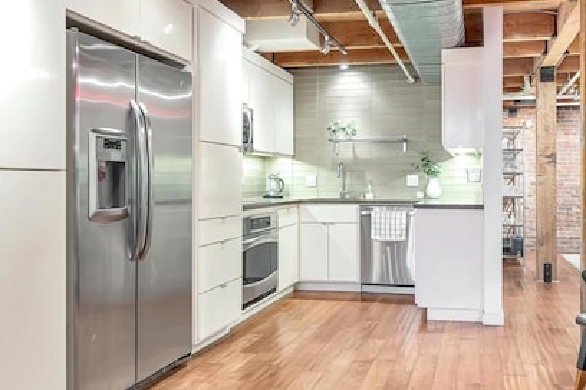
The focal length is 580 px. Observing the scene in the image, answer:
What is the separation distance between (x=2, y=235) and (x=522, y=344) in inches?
134

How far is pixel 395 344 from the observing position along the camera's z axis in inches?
164

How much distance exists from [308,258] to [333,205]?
2.11 feet

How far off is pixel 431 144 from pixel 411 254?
1.51 metres

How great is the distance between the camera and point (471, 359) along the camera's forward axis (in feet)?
12.4

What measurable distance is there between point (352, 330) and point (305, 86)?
345cm

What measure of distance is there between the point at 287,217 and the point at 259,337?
167cm

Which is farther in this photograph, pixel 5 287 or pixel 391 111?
pixel 391 111

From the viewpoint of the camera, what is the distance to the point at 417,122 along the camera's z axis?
264 inches

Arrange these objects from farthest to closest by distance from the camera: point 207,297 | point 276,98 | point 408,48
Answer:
point 276,98
point 408,48
point 207,297

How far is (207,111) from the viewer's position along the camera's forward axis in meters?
3.98

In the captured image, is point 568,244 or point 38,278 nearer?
point 38,278

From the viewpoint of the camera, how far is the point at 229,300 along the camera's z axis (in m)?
4.35

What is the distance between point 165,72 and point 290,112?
360 cm

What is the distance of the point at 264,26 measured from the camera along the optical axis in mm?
5432

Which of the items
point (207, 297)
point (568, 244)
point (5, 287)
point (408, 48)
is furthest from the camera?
point (568, 244)

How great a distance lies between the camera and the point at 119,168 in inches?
121

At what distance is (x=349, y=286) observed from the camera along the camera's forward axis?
6.24 meters

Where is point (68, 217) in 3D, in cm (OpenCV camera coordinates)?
(-102, 10, 274)

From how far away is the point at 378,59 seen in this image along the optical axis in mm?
6466

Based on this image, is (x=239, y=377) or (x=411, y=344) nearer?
(x=239, y=377)

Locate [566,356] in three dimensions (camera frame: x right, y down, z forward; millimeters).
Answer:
(1833, 1083, 3786)

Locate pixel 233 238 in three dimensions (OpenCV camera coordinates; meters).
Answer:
(-0.44, 0.33, 4.41)
